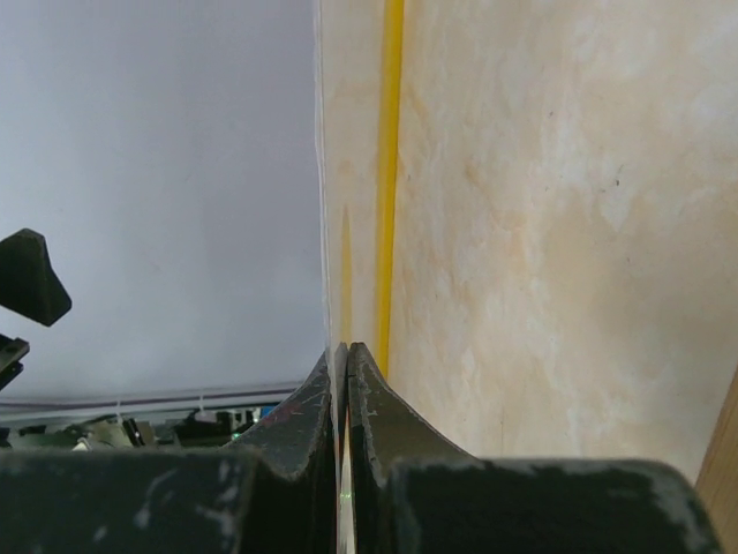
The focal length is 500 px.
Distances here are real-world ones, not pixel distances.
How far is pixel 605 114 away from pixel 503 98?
0.219 ft

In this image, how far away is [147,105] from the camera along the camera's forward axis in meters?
0.490

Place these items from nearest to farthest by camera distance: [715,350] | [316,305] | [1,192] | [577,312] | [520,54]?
[715,350], [577,312], [520,54], [1,192], [316,305]

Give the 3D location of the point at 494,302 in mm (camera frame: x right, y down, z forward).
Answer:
(55, 11, 219)

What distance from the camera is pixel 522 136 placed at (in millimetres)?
189

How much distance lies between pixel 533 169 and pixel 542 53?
0.128 feet

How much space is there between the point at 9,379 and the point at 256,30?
1.150 ft

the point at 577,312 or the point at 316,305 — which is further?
the point at 316,305

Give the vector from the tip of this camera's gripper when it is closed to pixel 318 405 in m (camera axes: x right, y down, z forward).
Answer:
(-0.003, 0.003, -0.056)

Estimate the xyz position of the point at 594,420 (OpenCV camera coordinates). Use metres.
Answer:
(0.070, 0.045, 0.154)

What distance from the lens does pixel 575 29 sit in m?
0.154

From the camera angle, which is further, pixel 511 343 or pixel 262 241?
pixel 262 241

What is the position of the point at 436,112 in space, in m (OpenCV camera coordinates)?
(0.038, -0.092, 0.280)

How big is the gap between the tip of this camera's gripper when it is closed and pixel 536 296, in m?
0.078

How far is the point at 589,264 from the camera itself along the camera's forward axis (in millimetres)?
153

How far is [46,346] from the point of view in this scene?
0.715m

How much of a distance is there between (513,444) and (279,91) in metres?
0.422

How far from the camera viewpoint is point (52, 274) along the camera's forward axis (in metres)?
0.305

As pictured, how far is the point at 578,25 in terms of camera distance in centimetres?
15.2

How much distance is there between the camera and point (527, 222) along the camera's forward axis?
18.8 cm

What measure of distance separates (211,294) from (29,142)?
0.947ft

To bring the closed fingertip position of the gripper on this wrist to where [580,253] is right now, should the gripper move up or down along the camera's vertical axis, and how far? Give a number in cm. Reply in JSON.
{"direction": "up", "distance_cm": 2.9}

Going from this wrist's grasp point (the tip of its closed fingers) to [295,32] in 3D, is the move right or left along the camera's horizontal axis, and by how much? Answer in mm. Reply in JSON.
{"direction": "left", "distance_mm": 62}

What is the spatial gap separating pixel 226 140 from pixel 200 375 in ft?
1.495

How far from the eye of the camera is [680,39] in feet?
0.380

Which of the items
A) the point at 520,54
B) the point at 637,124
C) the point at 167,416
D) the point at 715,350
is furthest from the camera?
the point at 167,416

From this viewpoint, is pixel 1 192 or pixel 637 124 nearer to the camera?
pixel 637 124
